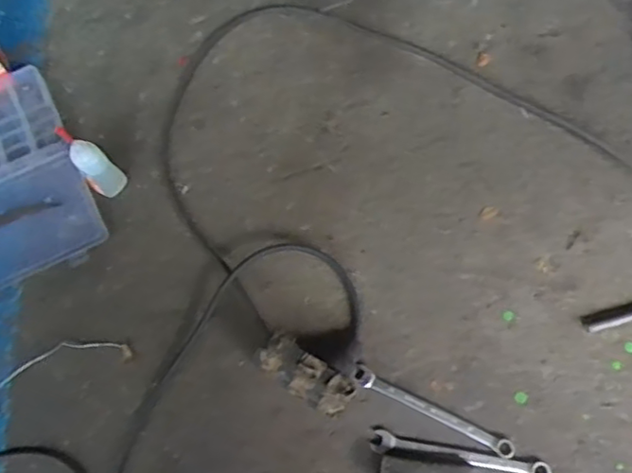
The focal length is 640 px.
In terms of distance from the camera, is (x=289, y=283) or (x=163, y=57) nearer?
(x=289, y=283)

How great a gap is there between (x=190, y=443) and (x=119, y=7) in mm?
512

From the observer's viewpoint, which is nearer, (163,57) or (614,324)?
(614,324)

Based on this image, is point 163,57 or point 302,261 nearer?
point 302,261

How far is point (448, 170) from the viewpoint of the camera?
2.235ft

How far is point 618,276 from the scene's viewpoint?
634 mm

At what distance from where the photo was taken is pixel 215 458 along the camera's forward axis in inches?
23.02

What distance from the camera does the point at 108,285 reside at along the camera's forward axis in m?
0.649

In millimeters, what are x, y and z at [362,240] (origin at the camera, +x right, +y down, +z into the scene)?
(47, 4, 646)

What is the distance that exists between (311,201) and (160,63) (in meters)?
0.227

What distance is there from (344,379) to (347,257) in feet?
0.426

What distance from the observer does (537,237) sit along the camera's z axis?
0.642 m

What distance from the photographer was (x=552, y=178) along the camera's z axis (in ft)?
2.183

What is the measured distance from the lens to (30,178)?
0.625m

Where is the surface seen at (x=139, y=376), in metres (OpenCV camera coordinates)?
(-0.170, 0.136, 0.619)

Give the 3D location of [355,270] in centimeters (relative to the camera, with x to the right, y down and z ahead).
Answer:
(3.9, 3.3, 63.5)

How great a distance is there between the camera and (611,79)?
69.2 centimetres

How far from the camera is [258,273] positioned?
2.070ft

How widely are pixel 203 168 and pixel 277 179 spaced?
7.6cm

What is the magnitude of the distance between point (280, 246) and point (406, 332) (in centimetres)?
15.0

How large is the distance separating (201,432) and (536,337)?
32.9cm
